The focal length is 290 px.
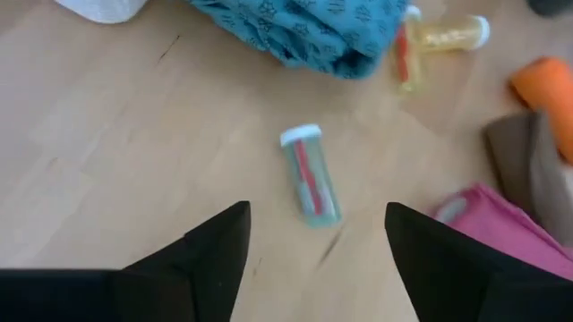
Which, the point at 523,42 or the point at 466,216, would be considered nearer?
the point at 466,216

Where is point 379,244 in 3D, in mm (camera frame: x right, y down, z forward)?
(71, 63, 228)

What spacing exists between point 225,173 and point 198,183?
19 millimetres

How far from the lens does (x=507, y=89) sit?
317 millimetres

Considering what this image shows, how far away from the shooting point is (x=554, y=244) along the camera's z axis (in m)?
0.209

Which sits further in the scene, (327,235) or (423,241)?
(327,235)

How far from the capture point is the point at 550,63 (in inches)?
11.07

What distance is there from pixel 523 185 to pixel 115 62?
1.086 feet

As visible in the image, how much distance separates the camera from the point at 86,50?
0.187 meters

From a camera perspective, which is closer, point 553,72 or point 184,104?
point 184,104

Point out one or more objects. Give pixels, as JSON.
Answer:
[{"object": "small clear vial", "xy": [310, 183]}]

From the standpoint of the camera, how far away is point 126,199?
17.9 centimetres

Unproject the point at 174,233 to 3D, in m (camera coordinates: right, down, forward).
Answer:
(-0.073, 0.043, 0.183)

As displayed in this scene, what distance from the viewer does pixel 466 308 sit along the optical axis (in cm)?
6.5

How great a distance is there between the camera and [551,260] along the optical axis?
0.213m

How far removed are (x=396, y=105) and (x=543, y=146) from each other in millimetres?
130

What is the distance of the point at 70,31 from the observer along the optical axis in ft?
0.611

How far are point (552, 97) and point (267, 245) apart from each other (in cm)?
30.6
